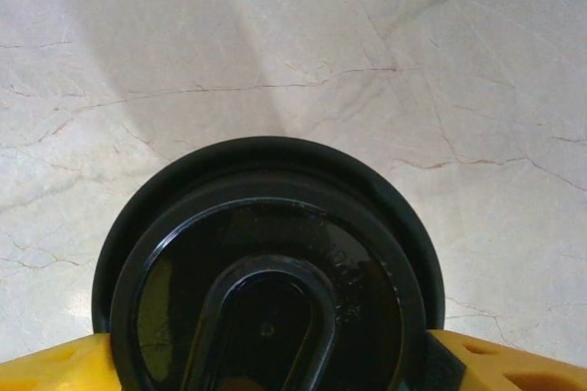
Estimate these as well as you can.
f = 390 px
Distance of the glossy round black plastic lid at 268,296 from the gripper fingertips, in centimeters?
1.6
